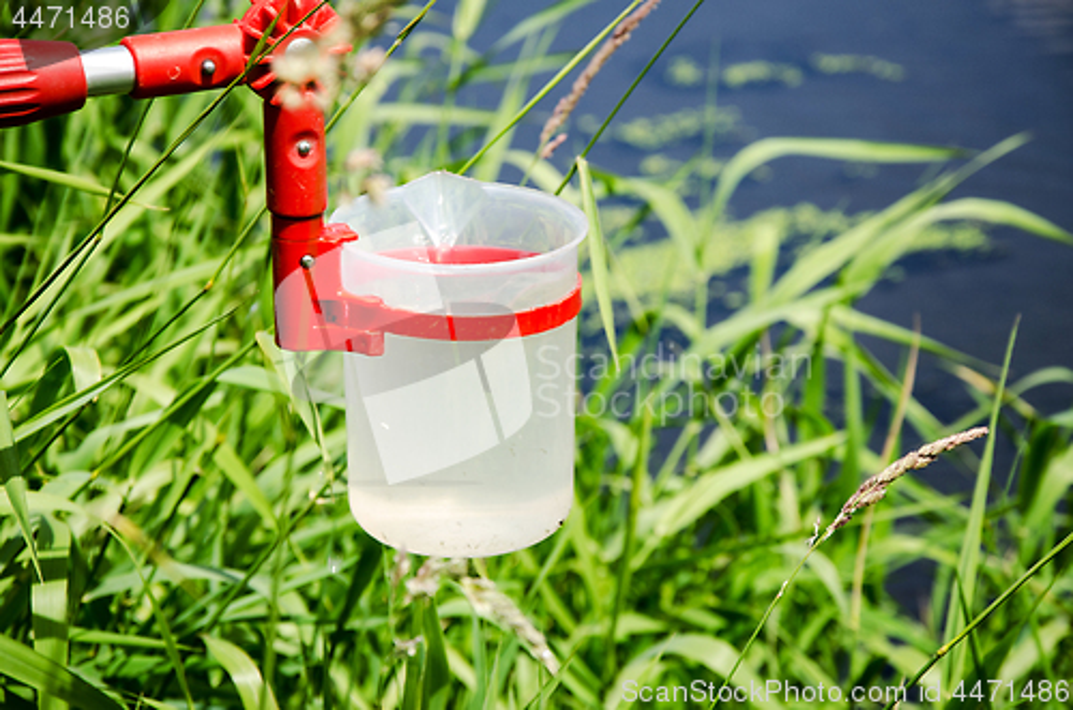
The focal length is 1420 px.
**Question:** What's the z-distance of the red plastic holder at (370, 316) from the camera?
A) 24in
B) 34in
**Answer:** A) 24in

**Question:** What's the range from the camera to the reed seed head at (895, 472)?
A) 36in
B) 60in
C) 13in
D) 22in
**Answer:** D) 22in

**Question:** Estimate the distance between the camera and the grass blade at (977, 524).
A) 29in
B) 15in
**Answer:** A) 29in

**Question:** Estimate the distance between the camera and the spot at pixel (3, 82).
A) 11in
B) 6in
C) 21in
D) 3in
**Answer:** C) 21in

**Question:** Give the depth of the clear plastic container at (464, 389) relative to the camera.
A) 14in
B) 24in
C) 8in
**Answer:** B) 24in

**Question:** The spot at pixel (449, 419) is how far from the camera?
A) 12in
B) 24in
**Answer:** B) 24in

